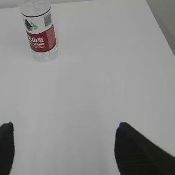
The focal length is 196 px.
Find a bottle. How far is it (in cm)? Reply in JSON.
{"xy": [39, 32], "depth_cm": 38.1}
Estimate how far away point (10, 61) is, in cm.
44.7
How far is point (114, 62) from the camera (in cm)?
42.4
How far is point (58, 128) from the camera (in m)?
0.34
